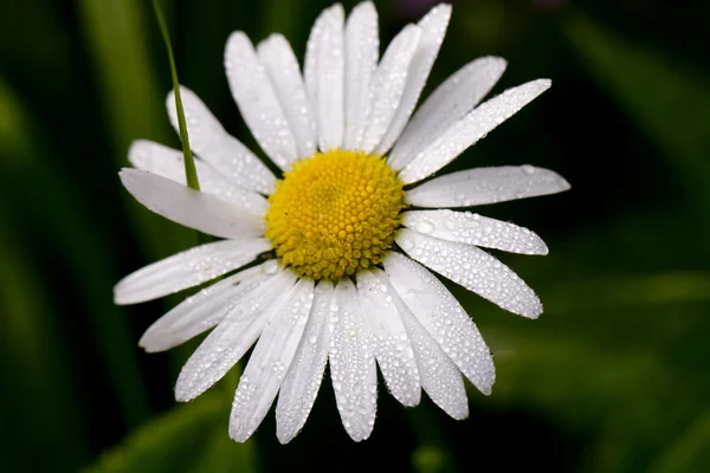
The width across the pollen disc floret works out to 1.6 centimetres.
The longest side of the white petal at (486, 187) is approximately 1.6 centimetres.
The white petal at (486, 187) sits 13.2 centimetres from the camera.
The camera sees the pollen disc floret at a depth of 13.8 centimetres.
